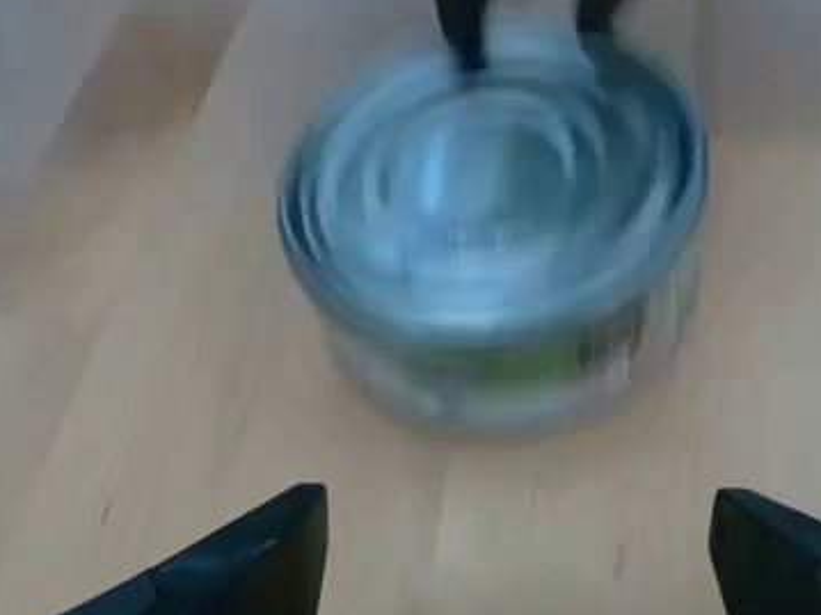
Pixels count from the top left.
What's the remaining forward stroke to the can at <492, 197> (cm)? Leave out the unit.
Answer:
5
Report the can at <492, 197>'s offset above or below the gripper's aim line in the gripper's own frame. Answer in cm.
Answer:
4 up
